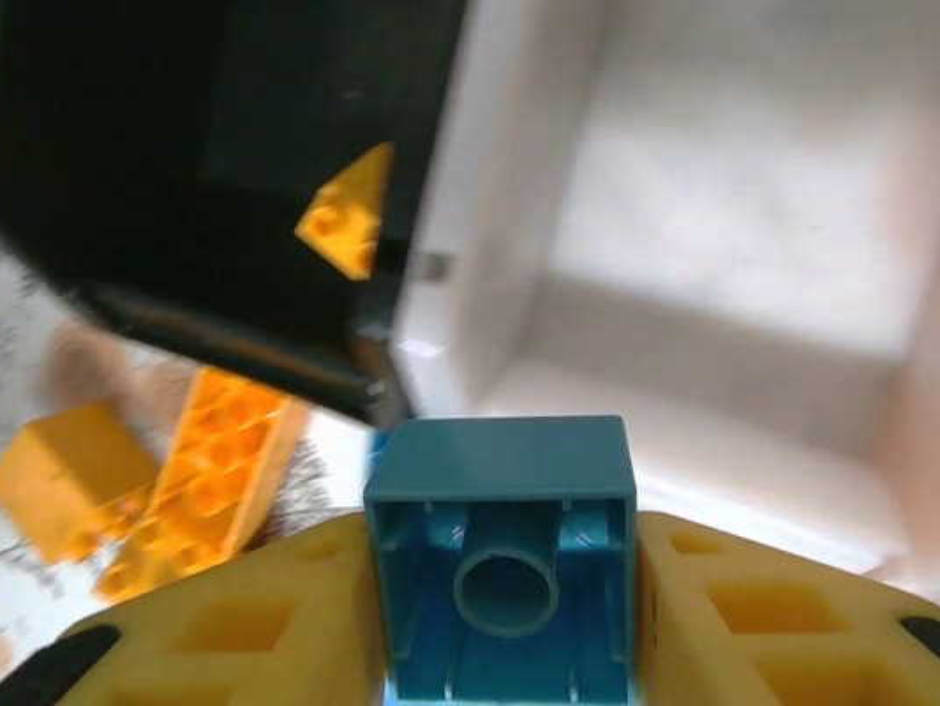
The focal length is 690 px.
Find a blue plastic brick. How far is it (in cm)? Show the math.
Pixel: (501, 519)
Opposite edges: (376, 560), (635, 560)
Span in pixels = 635 - 376 = 259 px
Physical span ~ 3.0 cm
Depth = focal length * physical span / span in pixels = 690 * 3.0 / 259 = 8.0 cm
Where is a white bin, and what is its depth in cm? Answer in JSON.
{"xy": [741, 207], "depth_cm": 18.5}
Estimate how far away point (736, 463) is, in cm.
16.6
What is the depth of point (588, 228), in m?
0.197
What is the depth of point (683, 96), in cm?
18.7
